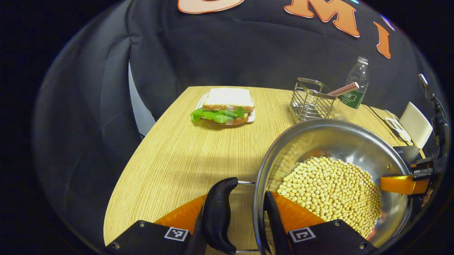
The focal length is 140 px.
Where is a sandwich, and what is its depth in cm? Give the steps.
Pixel: (227, 107)
Endpoints: (202, 105), (253, 106)
Apparent span = √((253 − 202)² + (106 − 105)²) = 51 px
Physical span ≈ 9.7 cm
Distance = focal length × physical span ÷ apparent span = 140 × 9.7 ÷ 51 = 26.6 cm
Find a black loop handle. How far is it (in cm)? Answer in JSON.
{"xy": [215, 210], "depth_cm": 10.2}
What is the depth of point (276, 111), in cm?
32.8
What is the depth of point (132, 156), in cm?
19.5
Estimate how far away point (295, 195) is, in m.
0.157
